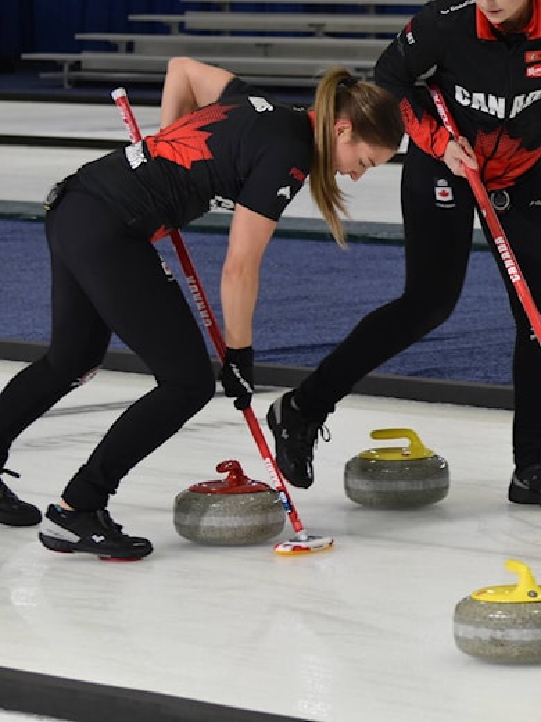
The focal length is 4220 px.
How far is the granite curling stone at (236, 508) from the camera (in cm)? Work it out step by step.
Edge pixels: (173, 506), (284, 506)
True size ≈ 21.2 cm
Apparent size = 284 − 173 = 111 px
Distance from the camera = focal length × true size ÷ apparent size = 4220 × 21.2 ÷ 111 = 806.0 cm
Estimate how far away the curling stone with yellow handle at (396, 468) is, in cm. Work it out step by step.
Edge pixels: (344, 468), (449, 469)
True size ≈ 21.8 cm
Apparent size = √((449 − 344)² + (469 − 468)²) = 105 px
Distance from the camera = focal length × true size ÷ apparent size = 4220 × 21.8 ÷ 105 = 876.2 cm
